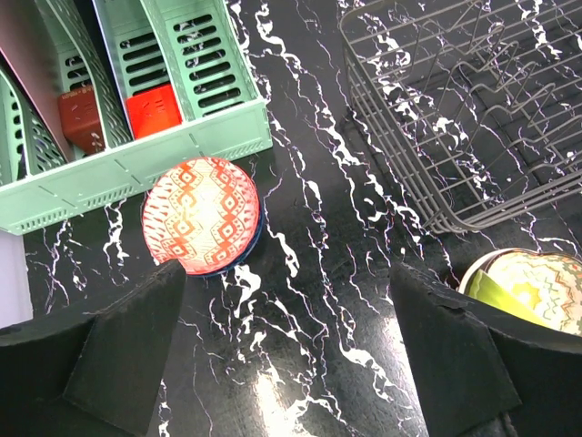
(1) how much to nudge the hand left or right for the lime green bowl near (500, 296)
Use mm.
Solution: 165mm right
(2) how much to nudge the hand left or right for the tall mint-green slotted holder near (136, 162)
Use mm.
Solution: 165mm left
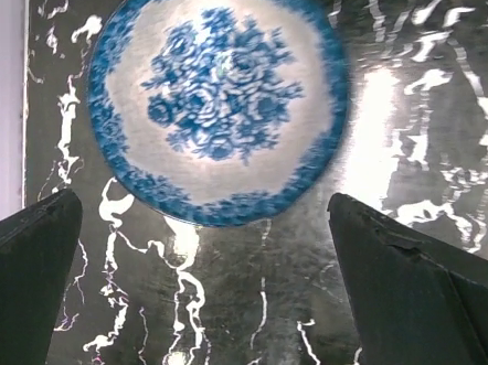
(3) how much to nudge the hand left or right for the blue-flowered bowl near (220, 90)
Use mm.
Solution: 6mm right
